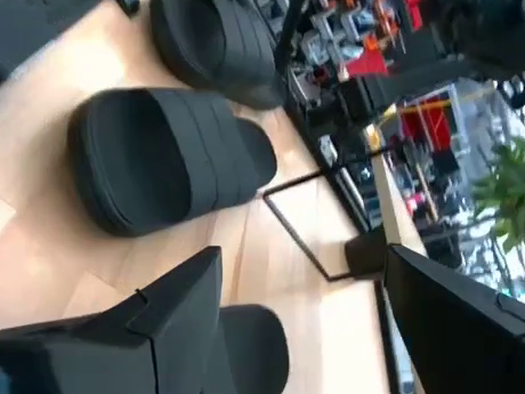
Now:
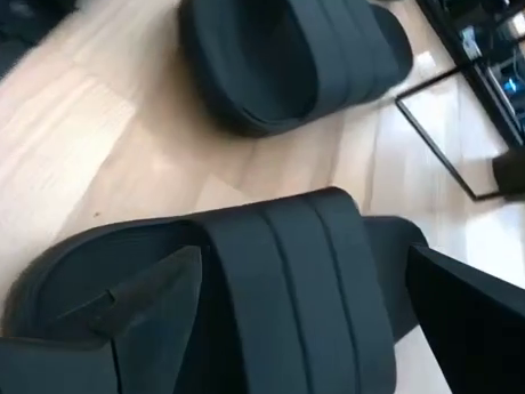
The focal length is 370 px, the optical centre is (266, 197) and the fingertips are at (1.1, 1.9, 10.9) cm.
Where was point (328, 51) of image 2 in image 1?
[201, 168]
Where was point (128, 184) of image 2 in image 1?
out of view
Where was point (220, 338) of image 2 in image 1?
out of view
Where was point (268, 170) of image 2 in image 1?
[143, 267]
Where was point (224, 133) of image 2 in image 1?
[103, 234]
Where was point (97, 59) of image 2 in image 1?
out of view
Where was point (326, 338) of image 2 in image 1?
out of view
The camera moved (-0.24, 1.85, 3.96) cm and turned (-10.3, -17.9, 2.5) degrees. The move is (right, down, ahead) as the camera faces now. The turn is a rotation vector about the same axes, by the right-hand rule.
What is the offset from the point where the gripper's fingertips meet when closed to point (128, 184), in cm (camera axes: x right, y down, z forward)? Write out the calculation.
Match in image 1: out of view, so can't triangulate
Estimated depth ≈ 16.6 cm
Right of the camera = (x - centre x) × depth / focal length = (128 - 266) × 16.6 / 370 = -6.2 cm
Down from the camera = (y - centre y) × depth / focal length = (184 - 197) × 16.6 / 370 = -0.6 cm
From the fingertips = (right, down, depth) - fingertips = (-6.2, -0.6, 16.6) - (1.1, 1.9, 10.9) = (-7.3, -2.5, 5.7) cm
Is that point where the fingertips would close? no
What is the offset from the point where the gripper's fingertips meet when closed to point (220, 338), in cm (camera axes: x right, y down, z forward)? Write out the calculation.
Match in image 1: out of view, so can't triangulate
Estimated depth ≈ 12.5 cm
Right of the camera = (x - centre x) × depth / focal length = (220 - 266) × 12.5 / 370 = -1.6 cm
Down from the camera = (y - centre y) × depth / focal length = (338 - 197) × 12.5 / 370 = 4.8 cm
From the fingertips = (right, down, depth) - fingertips = (-1.6, 4.8, 12.5) - (1.1, 1.9, 10.9) = (-2.7, 2.9, 1.6) cm
Is that point where the fingertips would close? no
